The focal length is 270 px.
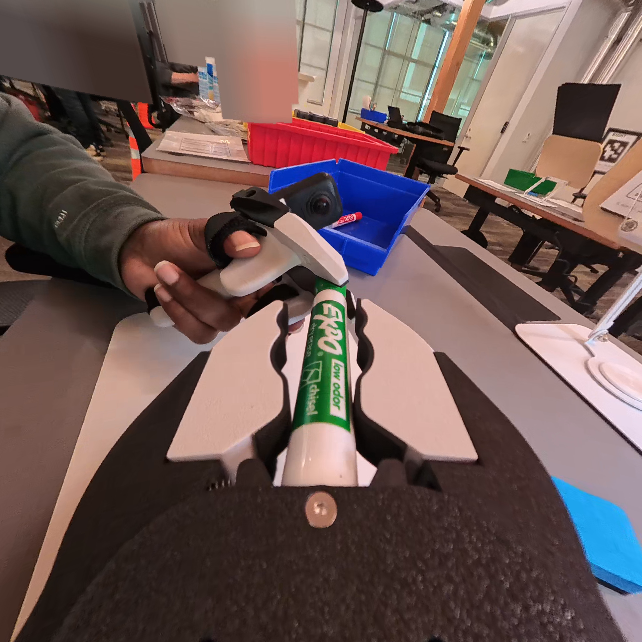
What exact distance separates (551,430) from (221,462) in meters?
0.321

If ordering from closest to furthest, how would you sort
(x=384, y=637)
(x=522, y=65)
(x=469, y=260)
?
(x=384, y=637) < (x=469, y=260) < (x=522, y=65)

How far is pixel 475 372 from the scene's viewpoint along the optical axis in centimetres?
30.0

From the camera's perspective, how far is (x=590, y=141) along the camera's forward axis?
1.431 metres

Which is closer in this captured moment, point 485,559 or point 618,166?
point 485,559

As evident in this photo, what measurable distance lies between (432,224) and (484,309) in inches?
14.92

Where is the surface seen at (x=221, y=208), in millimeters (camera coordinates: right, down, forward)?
(-191, -215, 515)

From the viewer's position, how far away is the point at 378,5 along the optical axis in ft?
10.769

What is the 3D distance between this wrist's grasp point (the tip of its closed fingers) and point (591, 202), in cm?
39.5

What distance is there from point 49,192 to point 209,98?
1455 mm

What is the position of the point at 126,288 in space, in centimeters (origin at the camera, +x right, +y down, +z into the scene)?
(-15.7, -2.6, 21.8)

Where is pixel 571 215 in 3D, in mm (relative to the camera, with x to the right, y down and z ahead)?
(1398, -587, 1503)

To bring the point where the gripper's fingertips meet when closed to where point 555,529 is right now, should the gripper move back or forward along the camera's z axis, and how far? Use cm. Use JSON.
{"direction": "back", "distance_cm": 9.4}

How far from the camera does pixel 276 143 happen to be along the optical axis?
695mm

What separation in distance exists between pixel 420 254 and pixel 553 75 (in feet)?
17.793

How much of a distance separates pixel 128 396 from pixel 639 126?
218.38 inches

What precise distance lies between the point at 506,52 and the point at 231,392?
6.608 metres

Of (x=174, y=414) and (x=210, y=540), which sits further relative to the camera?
(x=174, y=414)

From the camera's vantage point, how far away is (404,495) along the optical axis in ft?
0.168

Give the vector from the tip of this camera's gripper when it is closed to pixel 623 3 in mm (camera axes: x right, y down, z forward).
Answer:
(3537, -3713, 3009)

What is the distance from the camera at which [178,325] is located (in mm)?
184

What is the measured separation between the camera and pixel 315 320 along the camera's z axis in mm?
112

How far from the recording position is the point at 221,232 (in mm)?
151

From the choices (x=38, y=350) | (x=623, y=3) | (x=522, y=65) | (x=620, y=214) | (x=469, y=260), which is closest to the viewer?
(x=38, y=350)

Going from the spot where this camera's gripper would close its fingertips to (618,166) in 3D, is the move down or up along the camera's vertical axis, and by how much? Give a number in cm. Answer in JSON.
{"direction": "up", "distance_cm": 16.9}

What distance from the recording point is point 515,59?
4094 mm

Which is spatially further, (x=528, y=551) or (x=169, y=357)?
(x=169, y=357)
